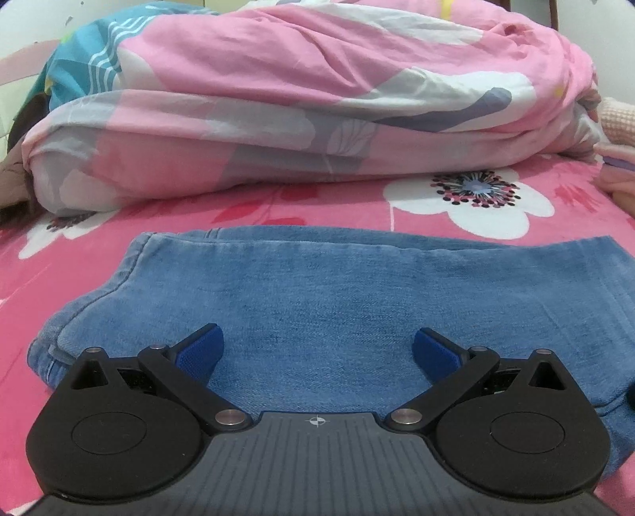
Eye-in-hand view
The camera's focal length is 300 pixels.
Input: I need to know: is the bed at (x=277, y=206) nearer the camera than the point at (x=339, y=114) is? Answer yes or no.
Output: No
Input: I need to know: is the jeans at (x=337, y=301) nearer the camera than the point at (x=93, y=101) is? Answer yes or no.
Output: Yes
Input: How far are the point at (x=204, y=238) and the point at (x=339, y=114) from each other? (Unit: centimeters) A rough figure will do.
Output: 19
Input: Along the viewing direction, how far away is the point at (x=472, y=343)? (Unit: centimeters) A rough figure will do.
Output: 14
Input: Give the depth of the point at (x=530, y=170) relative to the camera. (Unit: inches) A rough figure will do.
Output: 16
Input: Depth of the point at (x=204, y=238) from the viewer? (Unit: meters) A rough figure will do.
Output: 0.21
